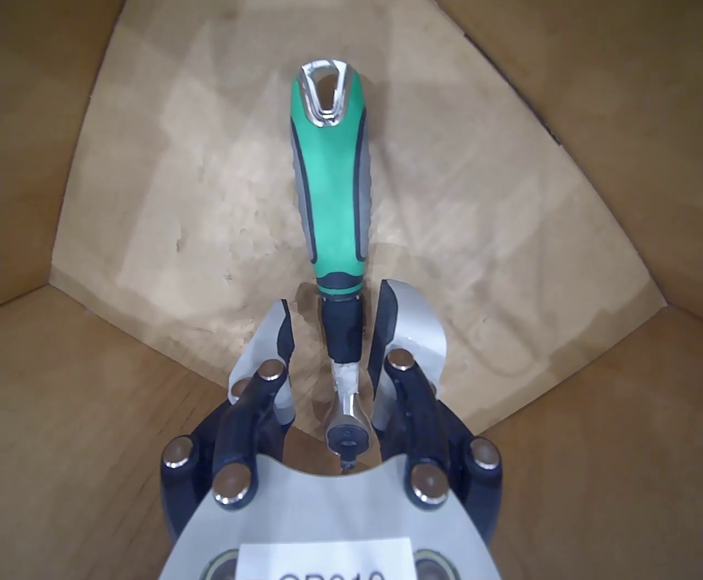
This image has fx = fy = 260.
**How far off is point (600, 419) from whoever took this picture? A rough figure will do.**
Depth: 14 centimeters.

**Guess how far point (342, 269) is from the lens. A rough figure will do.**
About 12 centimeters.

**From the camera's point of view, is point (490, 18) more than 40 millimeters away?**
yes

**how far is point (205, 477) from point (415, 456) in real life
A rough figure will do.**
Approximately 6 centimeters.

